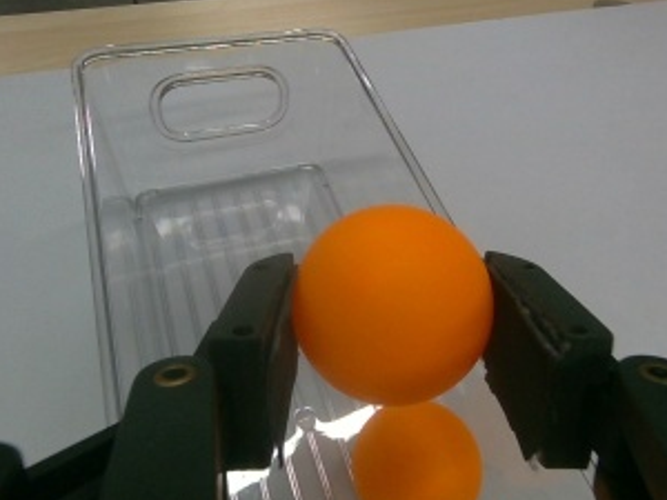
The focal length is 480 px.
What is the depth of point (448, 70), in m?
0.310
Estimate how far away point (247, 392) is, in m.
0.072
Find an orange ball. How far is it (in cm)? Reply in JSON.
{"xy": [392, 292], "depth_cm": 7.1}
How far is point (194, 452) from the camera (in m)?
0.055
